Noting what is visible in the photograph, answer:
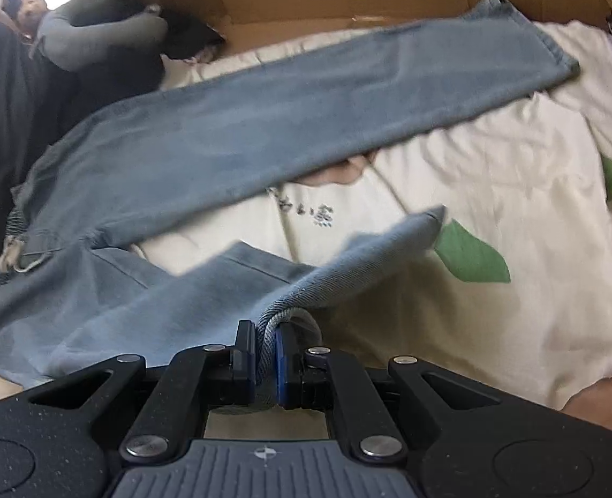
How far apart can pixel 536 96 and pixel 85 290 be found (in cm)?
61.3

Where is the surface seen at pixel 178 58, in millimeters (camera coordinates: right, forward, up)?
(-241, 681, 368)

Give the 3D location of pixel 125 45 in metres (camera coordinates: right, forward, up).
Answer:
(-0.334, 0.629, 0.386)

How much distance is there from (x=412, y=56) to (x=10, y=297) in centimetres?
70.7

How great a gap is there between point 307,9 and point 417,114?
1.315 feet

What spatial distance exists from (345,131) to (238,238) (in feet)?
0.583

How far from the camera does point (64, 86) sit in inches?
25.37

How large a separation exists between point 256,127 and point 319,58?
0.153 metres

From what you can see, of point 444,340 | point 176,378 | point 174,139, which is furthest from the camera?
point 174,139

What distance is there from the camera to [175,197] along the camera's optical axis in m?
0.503

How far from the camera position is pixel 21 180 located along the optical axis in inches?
26.15

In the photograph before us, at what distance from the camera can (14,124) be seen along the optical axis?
2.041 feet

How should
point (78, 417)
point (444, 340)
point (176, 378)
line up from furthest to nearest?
1. point (444, 340)
2. point (176, 378)
3. point (78, 417)

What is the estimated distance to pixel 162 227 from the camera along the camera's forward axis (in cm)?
48.9

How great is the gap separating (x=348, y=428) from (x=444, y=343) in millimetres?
267

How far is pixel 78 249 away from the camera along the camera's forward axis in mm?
510

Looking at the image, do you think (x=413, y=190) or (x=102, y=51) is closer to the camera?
(x=413, y=190)

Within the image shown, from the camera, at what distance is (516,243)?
324mm

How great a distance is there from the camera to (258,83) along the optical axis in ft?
1.851

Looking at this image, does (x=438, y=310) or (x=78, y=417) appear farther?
(x=438, y=310)

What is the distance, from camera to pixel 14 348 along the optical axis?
17.52 inches

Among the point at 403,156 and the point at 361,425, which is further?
the point at 403,156

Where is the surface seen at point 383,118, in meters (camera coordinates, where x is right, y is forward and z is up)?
(0.093, 0.448, 0.152)
